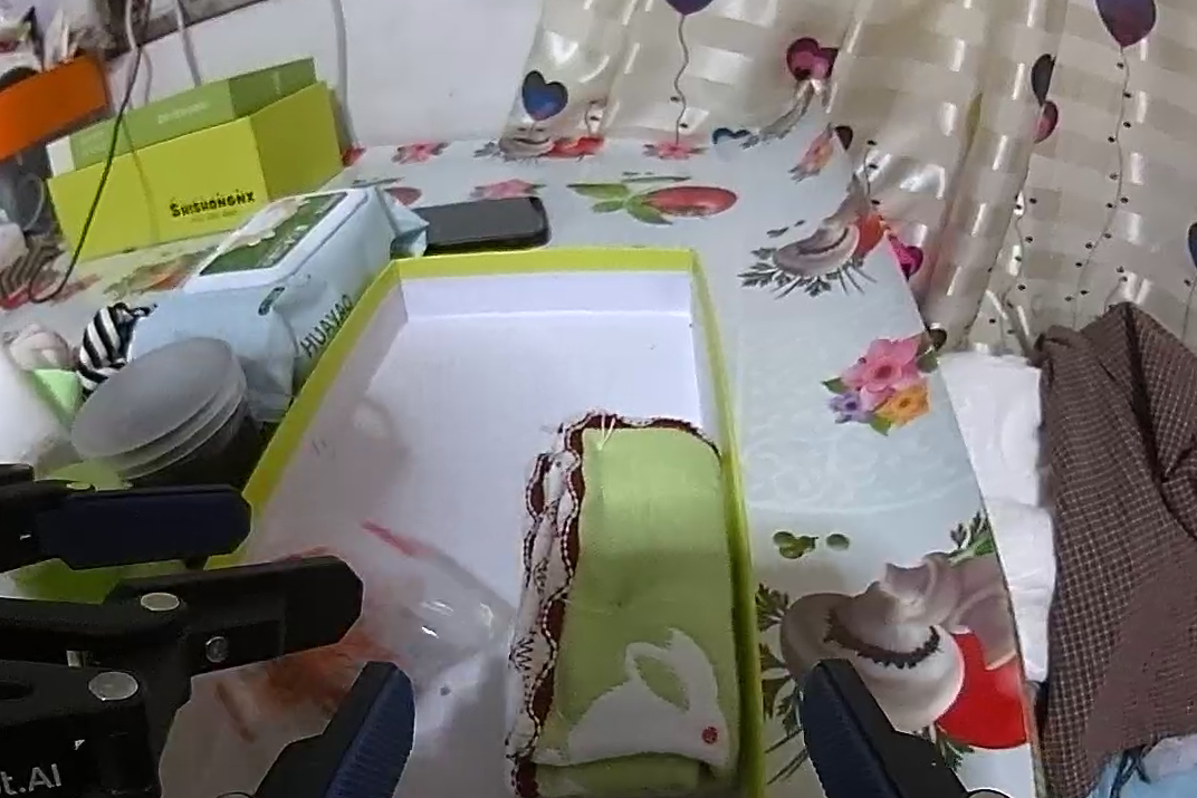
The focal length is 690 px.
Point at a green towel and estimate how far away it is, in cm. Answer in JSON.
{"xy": [626, 636], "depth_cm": 15.3}
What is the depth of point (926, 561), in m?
0.203
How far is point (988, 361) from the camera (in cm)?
51.7
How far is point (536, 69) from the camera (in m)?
0.523
